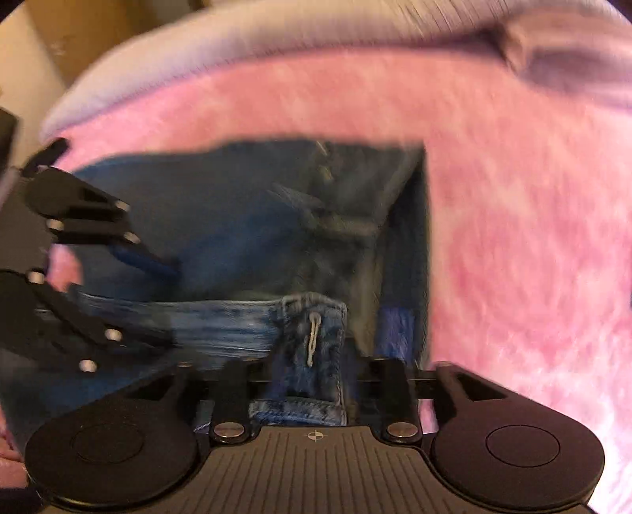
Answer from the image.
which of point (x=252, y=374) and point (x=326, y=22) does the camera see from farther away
Point (x=326, y=22)

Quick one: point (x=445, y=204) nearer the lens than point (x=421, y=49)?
Yes

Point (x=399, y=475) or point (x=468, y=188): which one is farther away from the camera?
Point (x=468, y=188)

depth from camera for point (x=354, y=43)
18.4 inches

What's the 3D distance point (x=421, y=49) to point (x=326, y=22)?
8.2 inches

